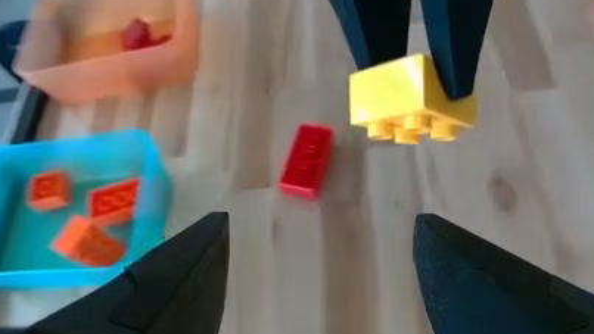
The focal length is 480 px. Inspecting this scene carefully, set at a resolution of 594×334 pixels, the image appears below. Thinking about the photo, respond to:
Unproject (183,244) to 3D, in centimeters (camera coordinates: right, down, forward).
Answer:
(-2.1, 1.4, 8.6)

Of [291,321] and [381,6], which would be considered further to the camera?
[291,321]

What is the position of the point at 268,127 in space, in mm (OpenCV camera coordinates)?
(-28, -40, 476)

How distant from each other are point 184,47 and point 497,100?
1.029 feet

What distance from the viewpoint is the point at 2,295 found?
0.44 meters

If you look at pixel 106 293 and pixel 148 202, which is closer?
pixel 106 293

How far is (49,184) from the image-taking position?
1.535 ft

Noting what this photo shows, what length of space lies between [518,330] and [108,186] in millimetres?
427

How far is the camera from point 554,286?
0.07 metres

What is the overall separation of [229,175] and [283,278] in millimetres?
116

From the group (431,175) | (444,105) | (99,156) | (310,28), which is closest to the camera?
(444,105)

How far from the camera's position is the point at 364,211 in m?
0.41

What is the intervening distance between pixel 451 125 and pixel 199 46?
0.43 m

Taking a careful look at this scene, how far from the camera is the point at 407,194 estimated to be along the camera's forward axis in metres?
0.41

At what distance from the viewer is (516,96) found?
43.6 cm

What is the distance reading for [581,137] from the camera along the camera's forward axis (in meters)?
0.41

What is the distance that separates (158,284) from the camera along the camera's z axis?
0.07m

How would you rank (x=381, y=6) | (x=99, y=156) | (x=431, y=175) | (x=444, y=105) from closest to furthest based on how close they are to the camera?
(x=444, y=105) < (x=381, y=6) < (x=431, y=175) < (x=99, y=156)

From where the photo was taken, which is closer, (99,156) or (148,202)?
(148,202)

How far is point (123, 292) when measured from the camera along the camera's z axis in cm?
6.8

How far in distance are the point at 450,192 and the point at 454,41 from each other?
0.27 meters

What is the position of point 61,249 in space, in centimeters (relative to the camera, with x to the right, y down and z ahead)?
(-19.0, 6.6, 38.1)

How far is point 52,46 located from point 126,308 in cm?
58.6
